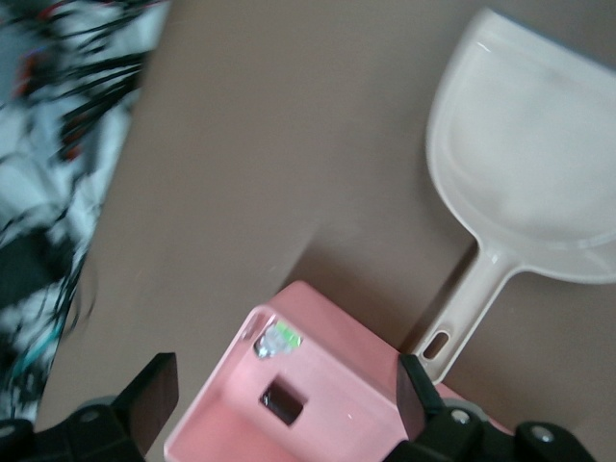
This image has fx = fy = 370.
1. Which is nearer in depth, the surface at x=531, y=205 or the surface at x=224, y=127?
The surface at x=531, y=205
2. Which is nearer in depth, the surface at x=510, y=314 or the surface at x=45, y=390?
The surface at x=510, y=314
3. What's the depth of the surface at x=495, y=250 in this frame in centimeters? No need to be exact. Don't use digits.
Thirty-six centimetres
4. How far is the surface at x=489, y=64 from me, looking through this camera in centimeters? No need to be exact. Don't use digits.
Thirty-three centimetres
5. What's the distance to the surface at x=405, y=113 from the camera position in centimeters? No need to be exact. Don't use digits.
Thirty-six centimetres
